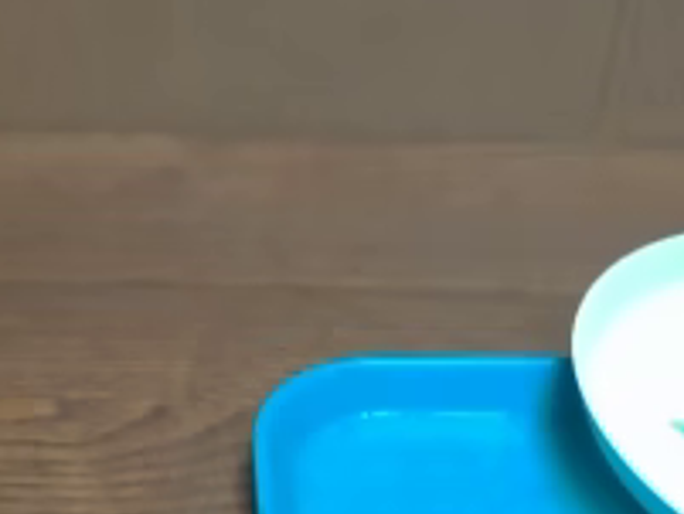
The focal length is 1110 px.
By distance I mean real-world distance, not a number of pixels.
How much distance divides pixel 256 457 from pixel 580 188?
282 mm

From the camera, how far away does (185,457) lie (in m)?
0.37

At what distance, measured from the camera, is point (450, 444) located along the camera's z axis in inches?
15.19

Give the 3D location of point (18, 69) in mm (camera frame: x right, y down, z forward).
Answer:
(-180, -104, 596)

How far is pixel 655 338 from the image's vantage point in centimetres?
41.3

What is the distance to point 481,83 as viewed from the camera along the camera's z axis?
0.61 m

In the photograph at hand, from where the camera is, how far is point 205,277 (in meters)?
0.48

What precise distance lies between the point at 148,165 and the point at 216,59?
7.1 cm

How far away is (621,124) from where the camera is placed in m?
0.63

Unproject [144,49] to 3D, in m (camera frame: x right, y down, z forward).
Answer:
(-0.108, -0.113, 0.595)

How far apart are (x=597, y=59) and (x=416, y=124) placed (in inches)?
3.80

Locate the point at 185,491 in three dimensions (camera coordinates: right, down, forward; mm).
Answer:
(-52, 77, 358)

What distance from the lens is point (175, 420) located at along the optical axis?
15.36 inches

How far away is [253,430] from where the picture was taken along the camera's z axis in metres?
0.39

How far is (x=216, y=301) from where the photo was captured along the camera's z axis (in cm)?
46.2
